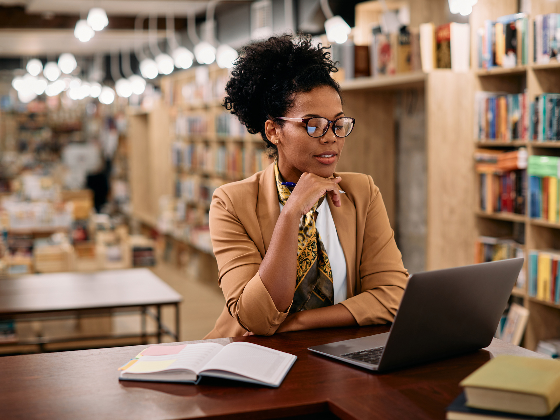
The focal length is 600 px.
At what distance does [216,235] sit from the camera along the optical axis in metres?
1.78

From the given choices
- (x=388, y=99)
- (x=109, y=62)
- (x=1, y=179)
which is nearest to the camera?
(x=388, y=99)

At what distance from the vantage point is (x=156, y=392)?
1.21 metres

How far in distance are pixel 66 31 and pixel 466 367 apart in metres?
8.31

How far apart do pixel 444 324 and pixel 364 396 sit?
268 mm

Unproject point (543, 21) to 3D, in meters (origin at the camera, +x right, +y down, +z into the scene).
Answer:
(1.36, -0.97, 3.11)

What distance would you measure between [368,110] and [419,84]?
25.0 inches

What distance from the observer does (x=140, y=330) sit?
5484mm

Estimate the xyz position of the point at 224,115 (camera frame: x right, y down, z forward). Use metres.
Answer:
(-0.60, -1.03, 6.49)

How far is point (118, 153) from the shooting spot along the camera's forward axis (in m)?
11.9

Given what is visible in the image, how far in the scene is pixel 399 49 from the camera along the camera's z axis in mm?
3786

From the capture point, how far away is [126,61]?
1113cm

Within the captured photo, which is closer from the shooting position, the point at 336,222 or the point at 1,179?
the point at 336,222

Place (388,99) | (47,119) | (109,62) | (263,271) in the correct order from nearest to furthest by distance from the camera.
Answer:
(263,271) < (388,99) < (109,62) < (47,119)

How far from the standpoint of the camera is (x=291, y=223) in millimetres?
1646

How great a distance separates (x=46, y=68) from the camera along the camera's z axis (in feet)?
28.1

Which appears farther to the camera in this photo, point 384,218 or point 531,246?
point 531,246

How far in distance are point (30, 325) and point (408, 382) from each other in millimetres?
4827

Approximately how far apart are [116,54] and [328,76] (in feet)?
34.5

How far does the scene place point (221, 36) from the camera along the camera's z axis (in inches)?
287

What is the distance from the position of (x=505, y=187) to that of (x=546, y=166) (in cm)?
33

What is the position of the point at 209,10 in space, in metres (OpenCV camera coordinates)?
(-0.86, -2.44, 7.32)

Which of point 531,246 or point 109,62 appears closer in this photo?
point 531,246
